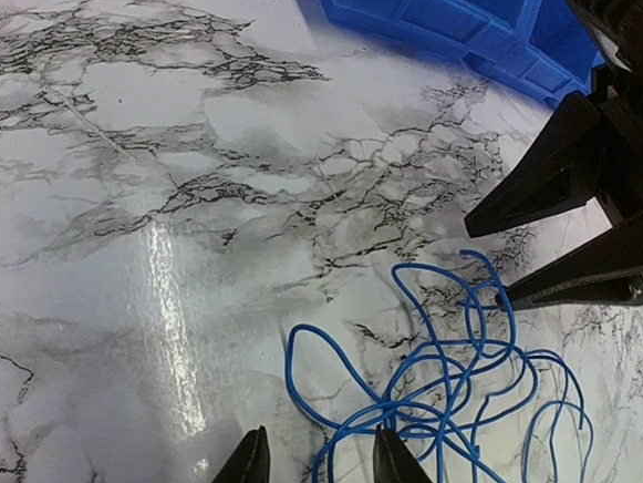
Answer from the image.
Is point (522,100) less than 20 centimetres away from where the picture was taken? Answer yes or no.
No
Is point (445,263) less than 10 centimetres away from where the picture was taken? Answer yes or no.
No
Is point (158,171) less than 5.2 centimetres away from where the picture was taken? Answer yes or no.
No
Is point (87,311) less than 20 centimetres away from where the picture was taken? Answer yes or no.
Yes
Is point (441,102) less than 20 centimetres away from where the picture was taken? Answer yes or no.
No
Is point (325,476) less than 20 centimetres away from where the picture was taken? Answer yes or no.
Yes
